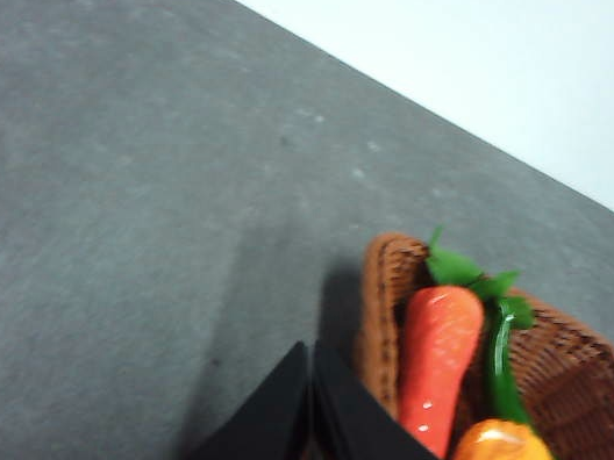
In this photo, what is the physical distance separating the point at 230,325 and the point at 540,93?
23.84 inches

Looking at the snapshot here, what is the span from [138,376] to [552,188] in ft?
2.288

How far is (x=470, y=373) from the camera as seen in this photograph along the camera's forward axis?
1.085 ft

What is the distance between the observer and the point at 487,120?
754 millimetres

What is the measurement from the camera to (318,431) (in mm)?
103

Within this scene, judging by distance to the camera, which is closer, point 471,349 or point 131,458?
point 131,458

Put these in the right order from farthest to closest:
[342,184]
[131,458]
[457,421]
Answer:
1. [342,184]
2. [457,421]
3. [131,458]

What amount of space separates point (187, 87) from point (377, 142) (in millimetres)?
221

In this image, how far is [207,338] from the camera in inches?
11.24

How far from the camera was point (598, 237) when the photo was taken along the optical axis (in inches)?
28.04

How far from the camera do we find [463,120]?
75.9 cm

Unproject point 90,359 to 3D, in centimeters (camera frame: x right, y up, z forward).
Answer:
(-9.9, -5.9, 24.6)

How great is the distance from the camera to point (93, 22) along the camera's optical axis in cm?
47.2

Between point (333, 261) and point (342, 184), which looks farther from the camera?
point (342, 184)

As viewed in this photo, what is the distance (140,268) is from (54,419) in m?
0.097

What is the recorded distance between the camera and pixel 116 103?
401mm

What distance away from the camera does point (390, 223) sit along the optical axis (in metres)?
0.470

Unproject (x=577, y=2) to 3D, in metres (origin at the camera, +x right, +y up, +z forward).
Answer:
(0.332, 0.279, 0.644)

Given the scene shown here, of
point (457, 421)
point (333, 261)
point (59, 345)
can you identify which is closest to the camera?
point (59, 345)

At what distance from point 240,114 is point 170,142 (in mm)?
101

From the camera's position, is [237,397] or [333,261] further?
[333,261]

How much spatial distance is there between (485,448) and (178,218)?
0.221 metres

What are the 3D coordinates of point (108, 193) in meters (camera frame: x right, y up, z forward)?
(-0.122, 0.023, 0.328)
